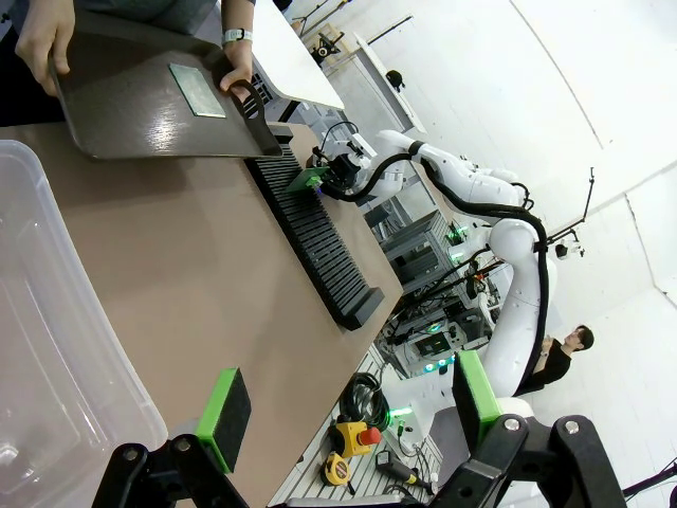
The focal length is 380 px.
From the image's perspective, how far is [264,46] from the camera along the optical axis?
3.794 feet

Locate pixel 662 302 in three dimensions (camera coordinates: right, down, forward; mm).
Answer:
(3826, 504, 3335)

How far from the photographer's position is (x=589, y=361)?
3613 mm

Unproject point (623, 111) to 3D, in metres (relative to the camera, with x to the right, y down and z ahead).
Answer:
(3.123, -1.617, 3.140)

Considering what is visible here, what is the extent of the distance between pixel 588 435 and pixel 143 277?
490mm

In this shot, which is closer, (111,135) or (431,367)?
(111,135)

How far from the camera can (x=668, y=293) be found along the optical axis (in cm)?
335.3

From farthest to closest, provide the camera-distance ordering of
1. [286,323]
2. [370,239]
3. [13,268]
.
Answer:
[370,239], [286,323], [13,268]

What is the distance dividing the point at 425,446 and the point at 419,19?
4131 millimetres

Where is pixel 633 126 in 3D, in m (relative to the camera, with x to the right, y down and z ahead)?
(3.250, -1.465, 3.147)

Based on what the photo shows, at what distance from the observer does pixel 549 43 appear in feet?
10.497

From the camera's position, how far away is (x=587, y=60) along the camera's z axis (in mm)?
3101

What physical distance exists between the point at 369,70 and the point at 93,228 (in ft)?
11.234

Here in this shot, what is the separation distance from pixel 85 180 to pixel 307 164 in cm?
61.2

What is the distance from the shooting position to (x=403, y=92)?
3.960 meters

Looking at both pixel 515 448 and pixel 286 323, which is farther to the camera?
pixel 286 323

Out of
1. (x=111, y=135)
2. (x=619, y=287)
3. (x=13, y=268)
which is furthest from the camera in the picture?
(x=619, y=287)

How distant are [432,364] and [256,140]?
2.611 metres

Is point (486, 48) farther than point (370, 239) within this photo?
Yes

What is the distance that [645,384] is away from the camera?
2.802m

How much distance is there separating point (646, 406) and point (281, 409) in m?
3.857

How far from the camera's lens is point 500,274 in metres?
2.802

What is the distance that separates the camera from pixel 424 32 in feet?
11.910
